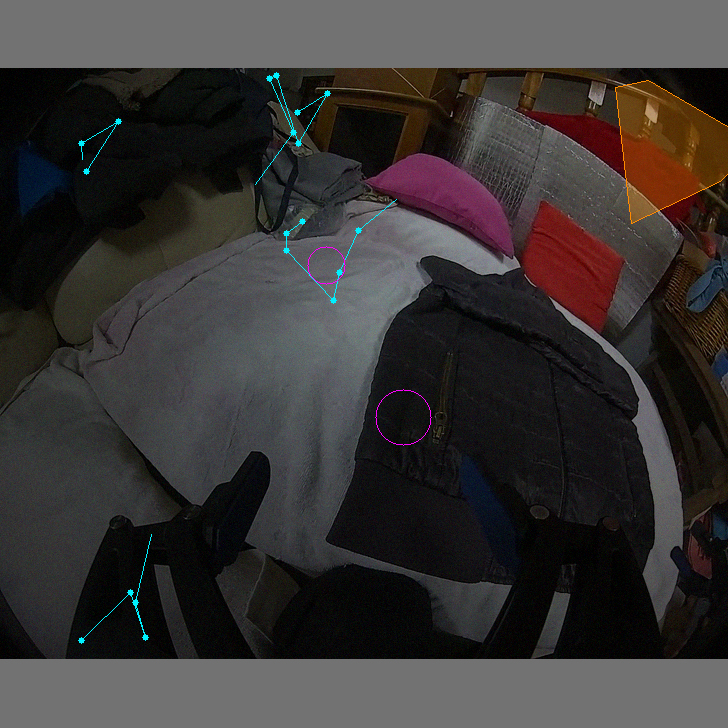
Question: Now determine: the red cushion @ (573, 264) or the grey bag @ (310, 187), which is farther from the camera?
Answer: red cushion

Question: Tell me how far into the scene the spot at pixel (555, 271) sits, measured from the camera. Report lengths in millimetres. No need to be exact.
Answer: 687

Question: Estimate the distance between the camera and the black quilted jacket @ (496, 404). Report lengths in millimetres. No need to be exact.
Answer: 283

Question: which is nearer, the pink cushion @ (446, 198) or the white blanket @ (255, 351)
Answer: white blanket

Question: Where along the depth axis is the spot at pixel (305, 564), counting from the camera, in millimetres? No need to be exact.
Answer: 202

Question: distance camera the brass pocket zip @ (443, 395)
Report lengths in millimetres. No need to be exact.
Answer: 271

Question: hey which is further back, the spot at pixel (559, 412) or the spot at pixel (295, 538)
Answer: spot at pixel (559, 412)

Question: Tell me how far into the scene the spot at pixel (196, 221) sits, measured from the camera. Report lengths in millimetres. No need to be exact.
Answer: 374

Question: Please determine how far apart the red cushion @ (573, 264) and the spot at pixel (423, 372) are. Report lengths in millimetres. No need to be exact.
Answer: 834

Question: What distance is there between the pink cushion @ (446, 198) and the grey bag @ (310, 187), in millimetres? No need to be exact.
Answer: 305

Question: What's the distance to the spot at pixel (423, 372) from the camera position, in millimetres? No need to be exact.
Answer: 282

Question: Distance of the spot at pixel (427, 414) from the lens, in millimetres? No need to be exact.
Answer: 248

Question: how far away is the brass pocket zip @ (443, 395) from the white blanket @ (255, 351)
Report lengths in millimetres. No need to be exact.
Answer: 209

